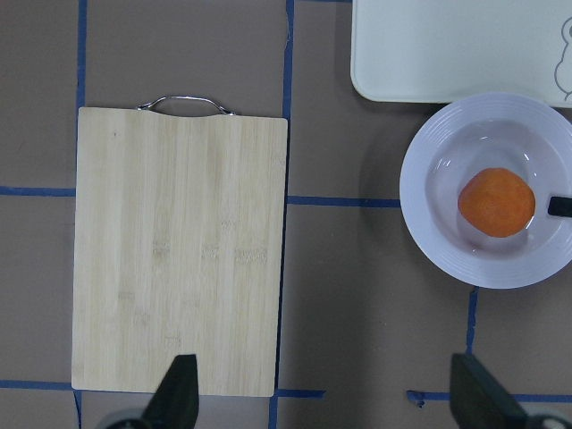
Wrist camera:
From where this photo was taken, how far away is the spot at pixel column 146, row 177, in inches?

It's about 18.8 in away.

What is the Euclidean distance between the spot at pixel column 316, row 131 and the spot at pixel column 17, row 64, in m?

About 0.358 m, straight-line.

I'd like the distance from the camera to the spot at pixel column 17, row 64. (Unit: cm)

I'd estimate 48.0 cm.

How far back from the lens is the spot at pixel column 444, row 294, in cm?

Its depth is about 51.3 cm.

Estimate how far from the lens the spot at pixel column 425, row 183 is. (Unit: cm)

It's about 47.5 cm away.

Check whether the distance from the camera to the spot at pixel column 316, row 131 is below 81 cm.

yep

